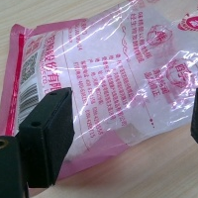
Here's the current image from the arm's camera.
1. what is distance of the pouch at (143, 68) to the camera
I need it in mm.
roughly 146 millimetres
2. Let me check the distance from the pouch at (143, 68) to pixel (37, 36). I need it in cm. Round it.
roughly 11 centimetres
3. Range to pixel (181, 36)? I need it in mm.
roughly 150 millimetres
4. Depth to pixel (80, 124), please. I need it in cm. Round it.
roughly 14 centimetres
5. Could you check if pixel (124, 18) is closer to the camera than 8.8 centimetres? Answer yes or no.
no
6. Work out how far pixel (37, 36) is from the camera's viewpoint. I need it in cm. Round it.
roughly 20 centimetres
